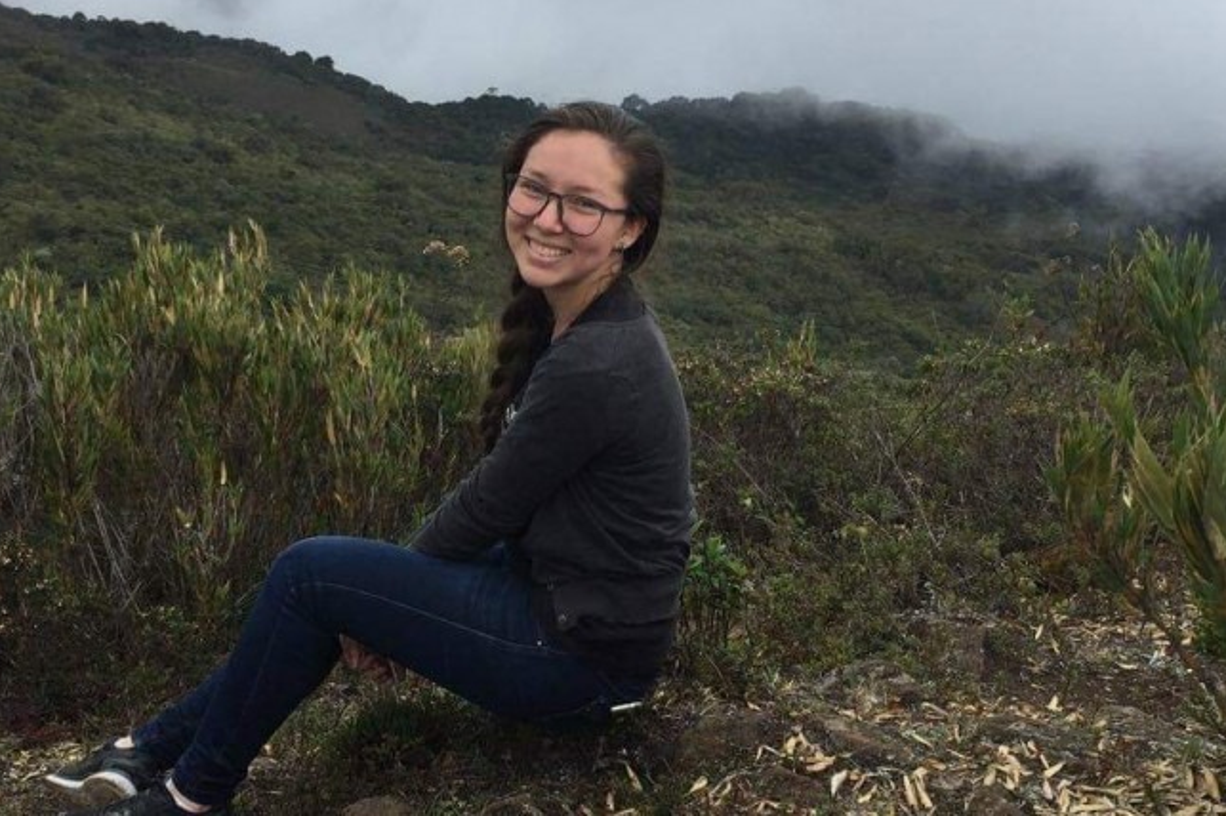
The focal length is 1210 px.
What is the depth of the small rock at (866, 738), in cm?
256.4
